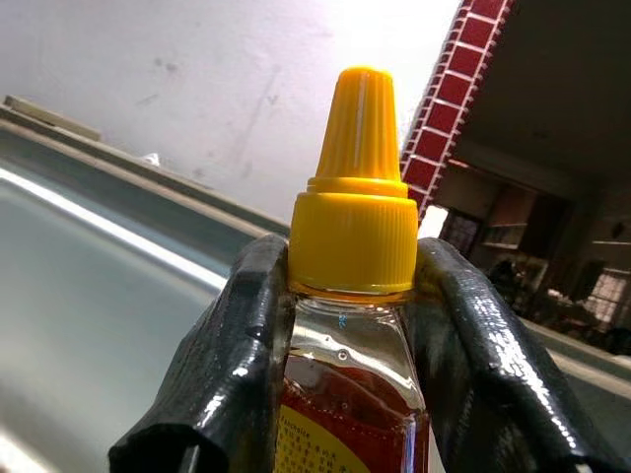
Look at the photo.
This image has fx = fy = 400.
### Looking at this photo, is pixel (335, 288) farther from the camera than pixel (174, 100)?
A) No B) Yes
A

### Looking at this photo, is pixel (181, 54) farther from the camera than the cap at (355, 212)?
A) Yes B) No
A

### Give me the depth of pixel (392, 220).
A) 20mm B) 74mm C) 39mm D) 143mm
B

